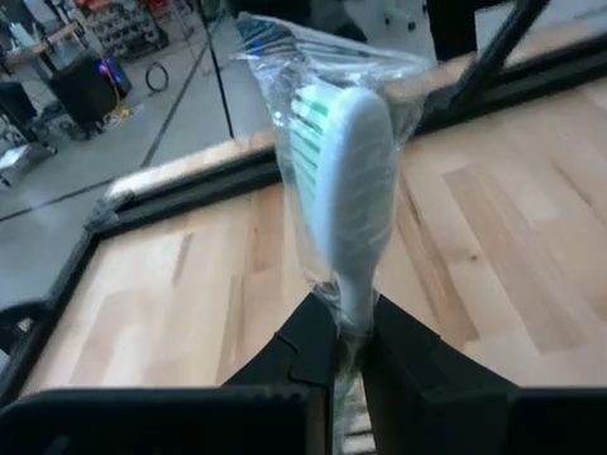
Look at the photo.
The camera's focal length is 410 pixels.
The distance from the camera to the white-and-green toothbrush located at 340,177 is 7 centimeters.
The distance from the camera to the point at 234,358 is 37 centimeters.
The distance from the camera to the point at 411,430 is 6 centimeters.
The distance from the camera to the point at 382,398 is 8 centimeters.
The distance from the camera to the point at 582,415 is 4 centimeters.
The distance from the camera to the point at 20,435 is 4 centimeters.
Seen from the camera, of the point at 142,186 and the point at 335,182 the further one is the point at 142,186.
